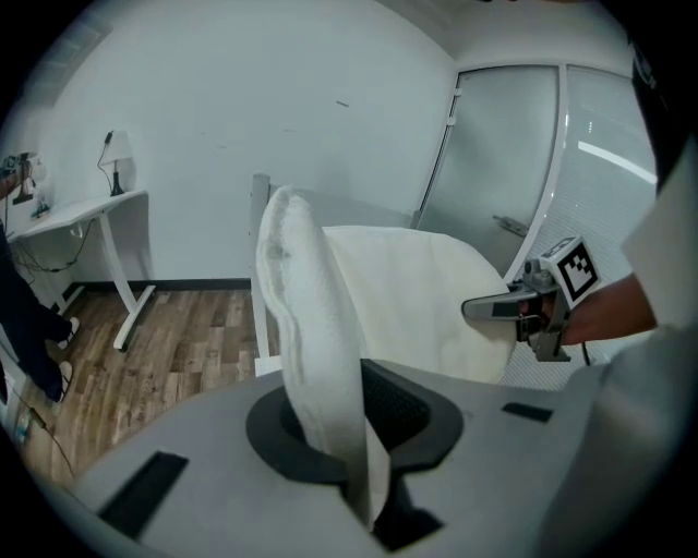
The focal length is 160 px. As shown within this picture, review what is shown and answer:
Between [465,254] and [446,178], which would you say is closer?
[465,254]

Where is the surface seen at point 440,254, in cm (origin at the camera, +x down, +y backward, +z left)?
(-3.5, -21.9, -13.3)

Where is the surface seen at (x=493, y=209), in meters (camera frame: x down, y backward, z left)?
(-0.500, -0.917, -1.057)

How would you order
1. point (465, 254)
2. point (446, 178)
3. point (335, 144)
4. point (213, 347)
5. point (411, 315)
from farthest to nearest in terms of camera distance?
point (446, 178)
point (335, 144)
point (213, 347)
point (465, 254)
point (411, 315)

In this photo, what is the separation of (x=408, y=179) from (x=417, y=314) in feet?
4.944

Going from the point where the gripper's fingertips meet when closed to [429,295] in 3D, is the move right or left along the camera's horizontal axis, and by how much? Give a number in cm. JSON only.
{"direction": "right", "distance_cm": 9.2}

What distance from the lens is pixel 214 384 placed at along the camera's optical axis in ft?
1.959

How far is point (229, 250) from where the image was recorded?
104.7 cm

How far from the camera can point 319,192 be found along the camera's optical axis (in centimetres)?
109.0

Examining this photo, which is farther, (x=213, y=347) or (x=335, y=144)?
(x=335, y=144)

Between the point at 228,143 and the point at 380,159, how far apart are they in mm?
1055

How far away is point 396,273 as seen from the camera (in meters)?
0.187

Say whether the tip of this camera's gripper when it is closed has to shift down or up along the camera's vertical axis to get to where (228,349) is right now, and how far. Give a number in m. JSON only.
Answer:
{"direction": "down", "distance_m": 0.357}

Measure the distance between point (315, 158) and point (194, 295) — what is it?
1366 mm

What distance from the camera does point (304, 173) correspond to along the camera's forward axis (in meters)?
0.981

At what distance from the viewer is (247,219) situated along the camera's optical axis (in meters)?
0.992

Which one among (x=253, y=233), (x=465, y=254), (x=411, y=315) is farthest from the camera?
(x=253, y=233)

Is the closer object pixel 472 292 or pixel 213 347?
pixel 472 292

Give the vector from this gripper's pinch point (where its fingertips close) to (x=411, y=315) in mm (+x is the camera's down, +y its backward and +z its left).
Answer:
(-12, -63, -62)

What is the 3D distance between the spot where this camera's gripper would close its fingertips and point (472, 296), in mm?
186

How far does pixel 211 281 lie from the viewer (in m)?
1.087

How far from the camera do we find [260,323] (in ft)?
1.137

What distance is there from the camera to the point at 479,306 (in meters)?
0.173

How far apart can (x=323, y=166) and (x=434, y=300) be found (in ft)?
3.827

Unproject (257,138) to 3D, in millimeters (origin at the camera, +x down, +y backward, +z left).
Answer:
(-849, -746, 548)

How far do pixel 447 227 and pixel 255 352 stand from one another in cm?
170.4

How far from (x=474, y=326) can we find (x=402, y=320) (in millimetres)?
109
